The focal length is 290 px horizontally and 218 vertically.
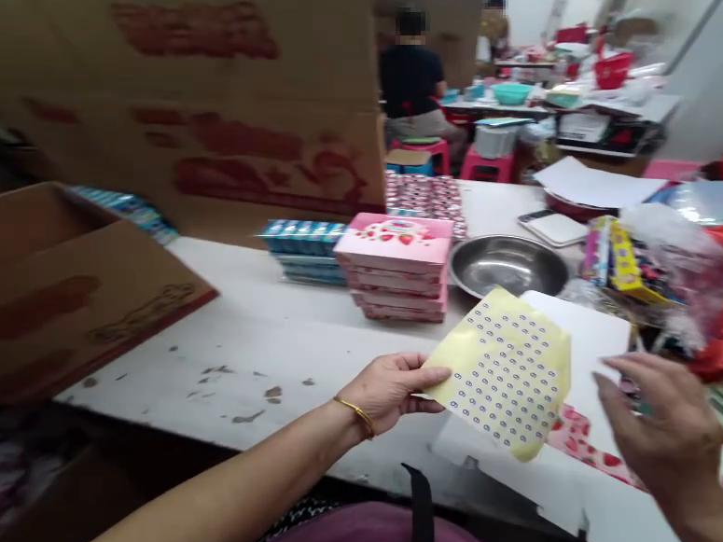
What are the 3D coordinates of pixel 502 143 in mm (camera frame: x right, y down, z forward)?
(867, -1040, 1658)

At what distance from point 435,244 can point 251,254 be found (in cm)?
61.2

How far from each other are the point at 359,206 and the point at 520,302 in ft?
1.553

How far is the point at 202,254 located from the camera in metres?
0.962

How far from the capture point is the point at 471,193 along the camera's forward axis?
1048 mm

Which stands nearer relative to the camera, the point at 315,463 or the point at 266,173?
the point at 315,463

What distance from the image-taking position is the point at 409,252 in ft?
1.583

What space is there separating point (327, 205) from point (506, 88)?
7.726 feet

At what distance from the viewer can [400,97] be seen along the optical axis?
1.905m

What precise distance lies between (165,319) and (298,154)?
586 mm

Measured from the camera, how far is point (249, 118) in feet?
1.872

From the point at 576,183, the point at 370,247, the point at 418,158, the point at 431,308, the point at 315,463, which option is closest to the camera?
the point at 315,463

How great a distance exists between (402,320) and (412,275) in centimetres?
22.5

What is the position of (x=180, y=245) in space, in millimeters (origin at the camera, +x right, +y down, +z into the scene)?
(-538, -104, 1009)

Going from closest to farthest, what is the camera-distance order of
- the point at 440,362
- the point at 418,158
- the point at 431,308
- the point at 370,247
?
the point at 440,362 → the point at 370,247 → the point at 431,308 → the point at 418,158

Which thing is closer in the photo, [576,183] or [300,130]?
[300,130]

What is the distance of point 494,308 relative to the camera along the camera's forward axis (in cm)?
31.4

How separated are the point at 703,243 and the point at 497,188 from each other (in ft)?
2.284

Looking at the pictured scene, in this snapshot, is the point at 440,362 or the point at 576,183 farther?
the point at 576,183

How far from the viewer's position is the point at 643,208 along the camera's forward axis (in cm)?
51.7

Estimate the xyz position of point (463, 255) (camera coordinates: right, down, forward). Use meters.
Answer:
(0.247, -0.048, 0.676)

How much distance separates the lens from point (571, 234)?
2.684ft

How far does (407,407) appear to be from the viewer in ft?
0.962
